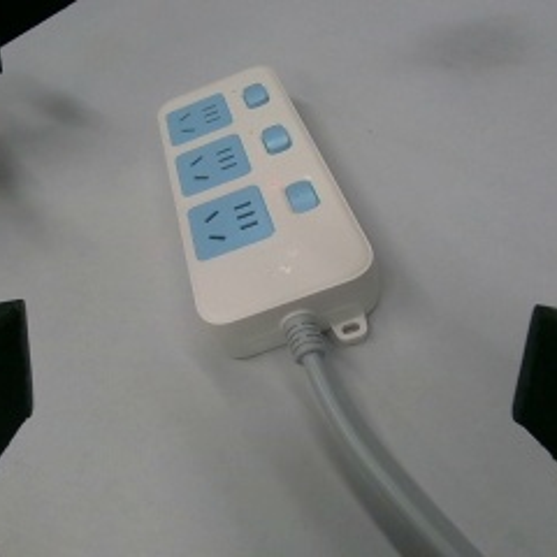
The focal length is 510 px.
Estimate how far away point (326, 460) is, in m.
0.175
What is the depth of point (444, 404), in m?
0.173
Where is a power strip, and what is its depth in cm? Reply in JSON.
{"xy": [279, 254], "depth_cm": 19.8}
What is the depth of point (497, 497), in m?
0.152
